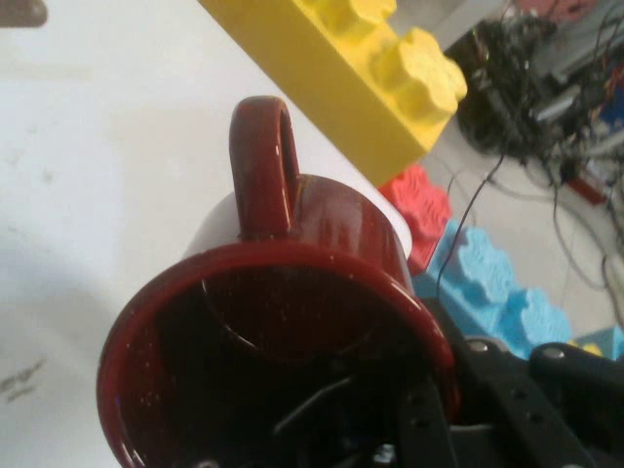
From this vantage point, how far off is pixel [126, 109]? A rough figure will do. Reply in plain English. Pixel [126, 109] sits about 40 centimetres away.
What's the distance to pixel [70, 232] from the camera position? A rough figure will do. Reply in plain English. That's 34 centimetres.
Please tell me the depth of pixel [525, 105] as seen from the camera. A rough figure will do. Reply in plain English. It's about 198 centimetres away.
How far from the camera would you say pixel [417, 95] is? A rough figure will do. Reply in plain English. It's about 78 centimetres away.
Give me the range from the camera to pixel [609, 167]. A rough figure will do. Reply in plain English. I'd say 230 centimetres.
